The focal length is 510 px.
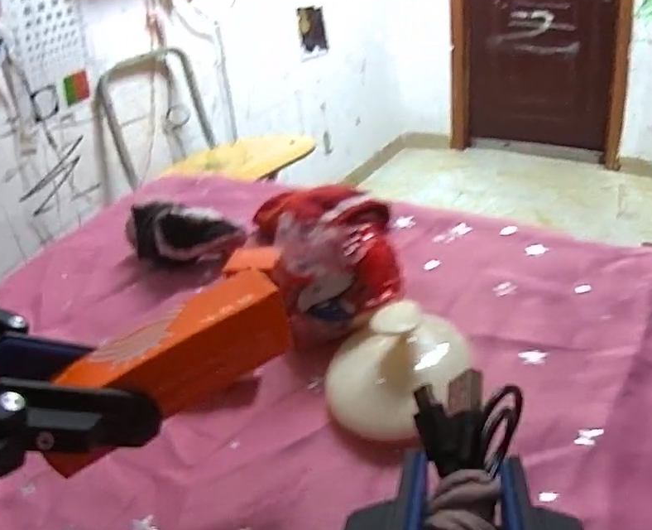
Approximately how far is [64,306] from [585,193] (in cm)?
220.1

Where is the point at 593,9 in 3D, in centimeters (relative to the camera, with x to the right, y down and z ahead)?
(117.5, -130.9, 201.5)

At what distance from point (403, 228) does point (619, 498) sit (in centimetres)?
22.3

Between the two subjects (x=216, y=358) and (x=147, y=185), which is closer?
(x=216, y=358)

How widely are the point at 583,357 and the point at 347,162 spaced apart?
2188mm

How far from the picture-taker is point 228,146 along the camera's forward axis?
133.7cm

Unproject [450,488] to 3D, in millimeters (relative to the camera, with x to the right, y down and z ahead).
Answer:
(26, 49, 102)

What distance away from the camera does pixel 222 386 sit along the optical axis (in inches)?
6.16

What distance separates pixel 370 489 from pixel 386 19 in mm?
2592

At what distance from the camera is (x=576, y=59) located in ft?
7.151

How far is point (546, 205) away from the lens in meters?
1.975

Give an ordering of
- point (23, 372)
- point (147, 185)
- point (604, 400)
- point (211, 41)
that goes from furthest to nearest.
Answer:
point (211, 41) > point (147, 185) > point (604, 400) > point (23, 372)

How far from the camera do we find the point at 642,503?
5.32 inches

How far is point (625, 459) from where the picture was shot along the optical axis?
0.153 meters

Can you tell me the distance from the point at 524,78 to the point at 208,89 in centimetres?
165.9

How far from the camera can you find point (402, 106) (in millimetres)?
2719

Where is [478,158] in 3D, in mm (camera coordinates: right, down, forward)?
(757, -563, 2512)

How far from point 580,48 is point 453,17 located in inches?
25.49

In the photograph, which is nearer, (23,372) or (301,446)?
(23,372)

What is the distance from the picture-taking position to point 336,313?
227 mm

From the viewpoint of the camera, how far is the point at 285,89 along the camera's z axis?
1815 millimetres

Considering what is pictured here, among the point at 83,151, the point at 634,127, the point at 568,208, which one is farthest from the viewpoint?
the point at 634,127

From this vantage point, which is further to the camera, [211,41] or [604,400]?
[211,41]
